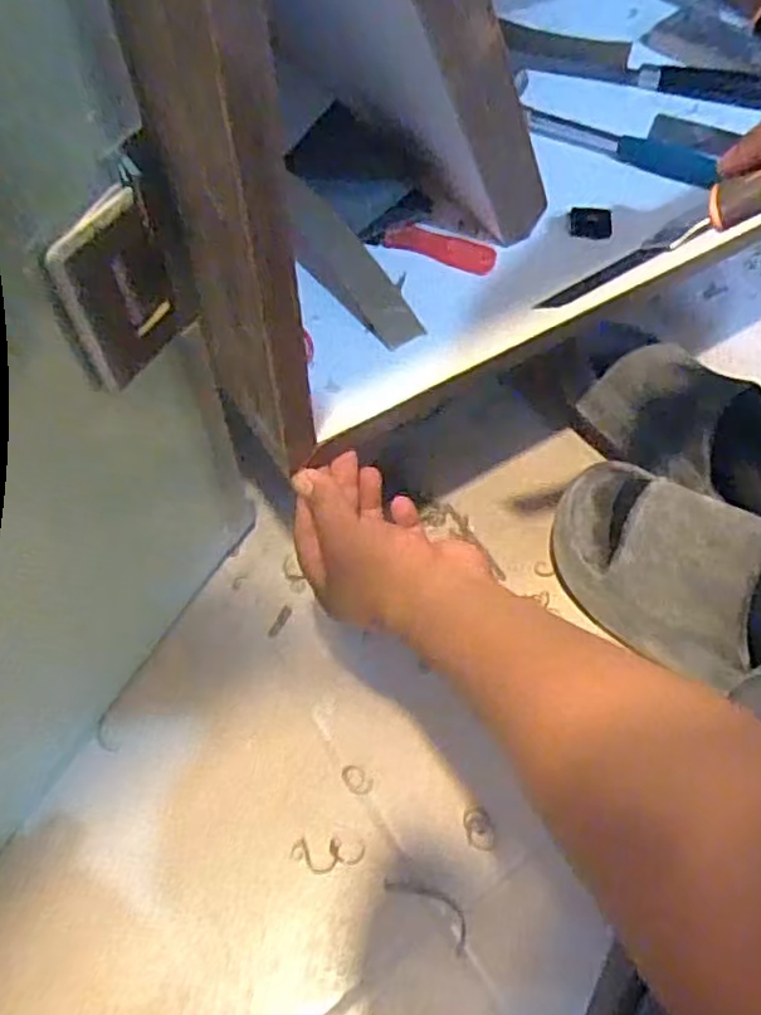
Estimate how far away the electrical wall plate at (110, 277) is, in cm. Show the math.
Opposite edges: (143, 130), (107, 390)
Physical span ≈ 12.2 cm
Span in pixels = √((143 - 107)² + (390 - 130)²) = 262 px
Focal length ≈ 770 px
Distance from the camera = focal length · physical span / span in pixels = 770 · 12.2 / 262 = 35.9 cm
